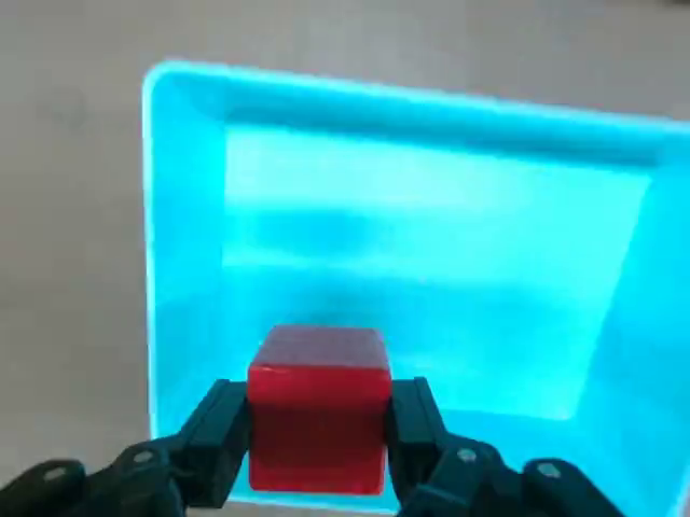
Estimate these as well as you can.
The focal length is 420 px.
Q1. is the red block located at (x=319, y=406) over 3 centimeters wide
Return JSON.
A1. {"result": true}

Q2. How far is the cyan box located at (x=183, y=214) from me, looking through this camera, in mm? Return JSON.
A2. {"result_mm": 237}

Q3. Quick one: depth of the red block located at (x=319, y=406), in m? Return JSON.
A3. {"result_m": 0.125}

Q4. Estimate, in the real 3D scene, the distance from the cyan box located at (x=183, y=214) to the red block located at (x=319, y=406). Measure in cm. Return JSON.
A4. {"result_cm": 15.7}

